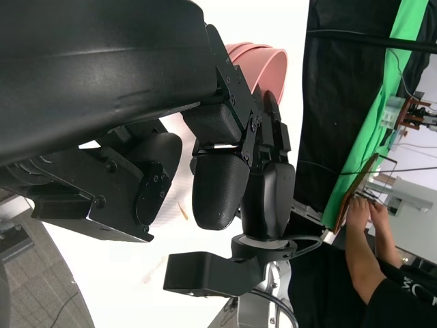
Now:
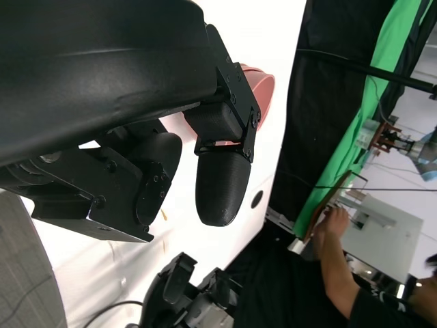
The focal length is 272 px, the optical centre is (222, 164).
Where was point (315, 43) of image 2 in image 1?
[326, 22]
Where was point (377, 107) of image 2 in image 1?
[401, 82]
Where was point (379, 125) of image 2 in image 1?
[404, 101]
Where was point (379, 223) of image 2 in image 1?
[414, 206]
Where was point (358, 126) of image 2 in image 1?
[381, 105]
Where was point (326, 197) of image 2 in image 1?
[353, 184]
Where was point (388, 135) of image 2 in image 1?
[415, 112]
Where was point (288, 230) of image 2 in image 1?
[316, 222]
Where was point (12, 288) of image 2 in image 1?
[50, 299]
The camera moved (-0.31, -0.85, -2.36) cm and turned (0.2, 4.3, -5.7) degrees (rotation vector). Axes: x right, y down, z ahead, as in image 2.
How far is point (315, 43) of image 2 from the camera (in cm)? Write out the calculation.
Match in image 1: (326, 22)
Lens distortion: small
Corrected for the turn = (326, 22) rotated by (-0.2, -4.3, 5.7) degrees = (316, 37)
Parallax in y = 37 − 43 = -6 px, too small to triangulate
Depth ≈ 84.7 cm
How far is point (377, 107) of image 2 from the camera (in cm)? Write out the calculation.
Match in image 1: (401, 82)
Lens distortion: small
Corrected for the turn = (401, 82) rotated by (-0.2, -4.3, 5.7) degrees = (380, 103)
Parallax in y = 103 − 107 = -4 px, too small to triangulate
Depth ≈ 103.2 cm
